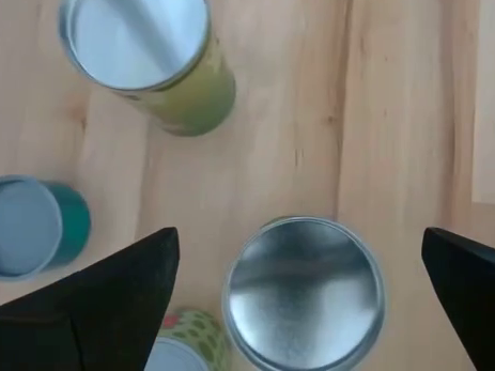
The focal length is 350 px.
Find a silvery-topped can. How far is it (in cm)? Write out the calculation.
Pixel: (303, 291)
Endpoints: (225, 294), (384, 294)
Apparent size = 384 − 225 = 159 px
Real size ≈ 6.6 cm
Depth = focal length × real size ÷ apparent size = 350 × 6.6 ÷ 159 = 14.5 cm
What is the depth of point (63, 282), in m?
0.068
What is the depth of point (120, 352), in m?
0.073
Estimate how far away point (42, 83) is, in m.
0.253
